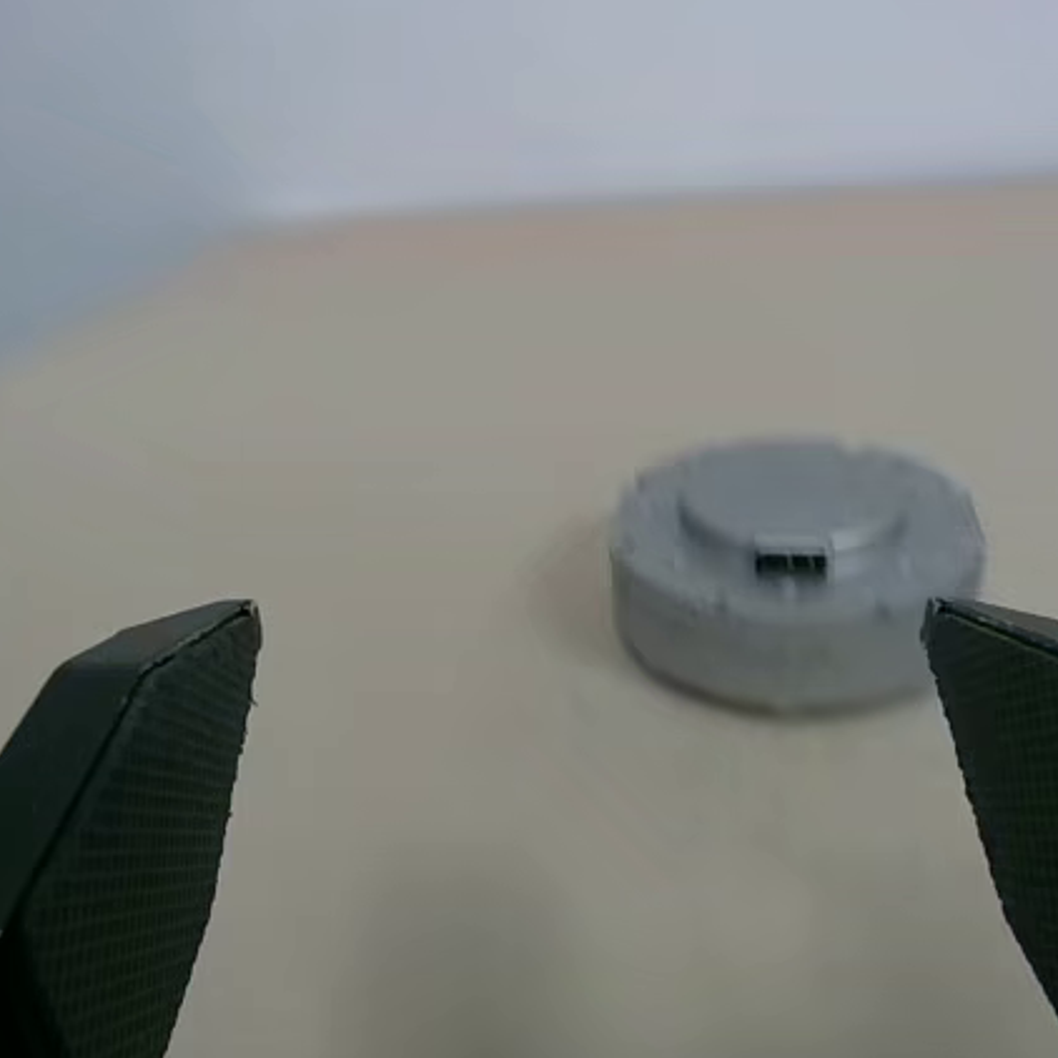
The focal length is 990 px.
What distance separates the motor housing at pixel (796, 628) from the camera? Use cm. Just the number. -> 18.8
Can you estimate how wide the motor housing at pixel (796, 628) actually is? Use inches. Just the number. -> 2.9
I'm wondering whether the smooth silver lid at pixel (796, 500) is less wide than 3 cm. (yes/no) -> No
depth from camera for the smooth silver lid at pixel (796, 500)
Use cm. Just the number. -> 20.9
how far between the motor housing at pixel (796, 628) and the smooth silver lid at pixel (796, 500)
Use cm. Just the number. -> 3.4
